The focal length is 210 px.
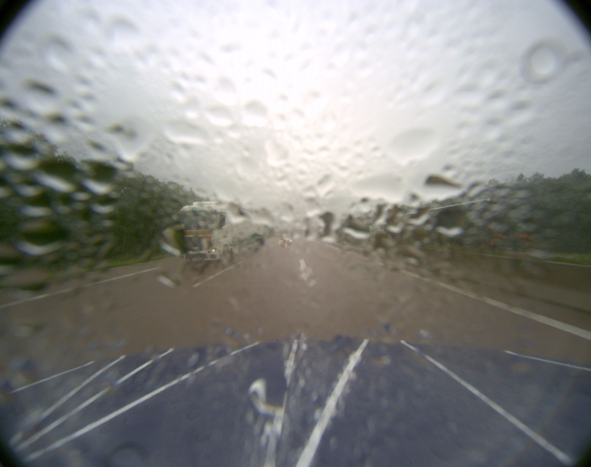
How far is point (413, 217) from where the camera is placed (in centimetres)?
2290

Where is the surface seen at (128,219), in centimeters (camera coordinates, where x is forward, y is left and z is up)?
(3058, 2478, 246)

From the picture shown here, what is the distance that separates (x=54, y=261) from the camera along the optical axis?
2241 cm

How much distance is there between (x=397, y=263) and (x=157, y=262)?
1459 centimetres

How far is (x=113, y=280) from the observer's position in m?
8.43

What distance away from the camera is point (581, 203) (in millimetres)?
11359

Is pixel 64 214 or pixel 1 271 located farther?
pixel 64 214

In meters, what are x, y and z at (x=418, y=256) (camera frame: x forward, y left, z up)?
(8.65, -5.10, -0.86)

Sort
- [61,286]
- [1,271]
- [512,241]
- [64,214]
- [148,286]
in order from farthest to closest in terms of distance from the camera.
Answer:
[64,214] → [1,271] → [512,241] → [61,286] → [148,286]

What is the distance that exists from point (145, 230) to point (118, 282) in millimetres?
31690

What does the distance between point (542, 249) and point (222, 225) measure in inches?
710

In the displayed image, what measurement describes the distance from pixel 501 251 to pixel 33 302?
69.4 ft

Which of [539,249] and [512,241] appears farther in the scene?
[512,241]

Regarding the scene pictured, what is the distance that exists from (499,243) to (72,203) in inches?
1720

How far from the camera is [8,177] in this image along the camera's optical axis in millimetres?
19920

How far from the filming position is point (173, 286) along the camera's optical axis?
277 inches

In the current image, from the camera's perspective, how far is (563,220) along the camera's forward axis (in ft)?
38.3

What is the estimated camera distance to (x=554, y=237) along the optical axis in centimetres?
1125

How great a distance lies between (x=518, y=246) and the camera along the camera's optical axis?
12150 millimetres

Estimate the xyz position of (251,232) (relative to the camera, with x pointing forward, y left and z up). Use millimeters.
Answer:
(20760, 4492, 308)

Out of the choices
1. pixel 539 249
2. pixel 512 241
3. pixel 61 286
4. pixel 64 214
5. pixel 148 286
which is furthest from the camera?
pixel 64 214

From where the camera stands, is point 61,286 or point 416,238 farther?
point 416,238

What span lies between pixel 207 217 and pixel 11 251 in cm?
2318
